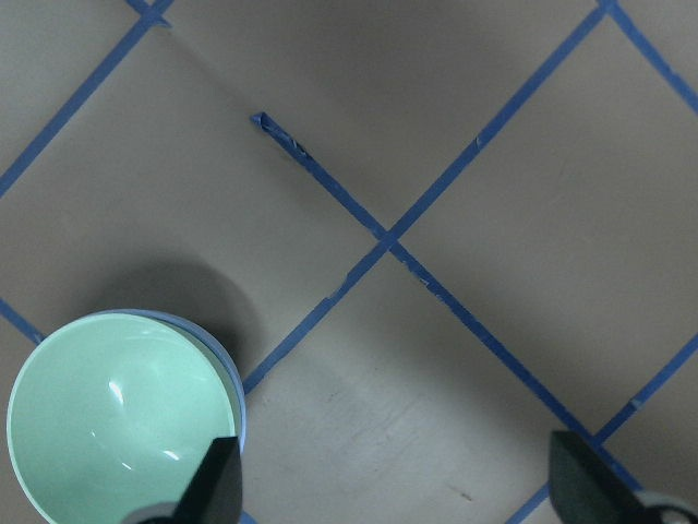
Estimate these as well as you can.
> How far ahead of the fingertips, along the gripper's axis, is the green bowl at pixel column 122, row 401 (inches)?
Approx. 8.5 inches.
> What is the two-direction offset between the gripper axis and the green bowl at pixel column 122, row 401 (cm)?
18.8 centimeters to the left, then 7.2 centimeters down.
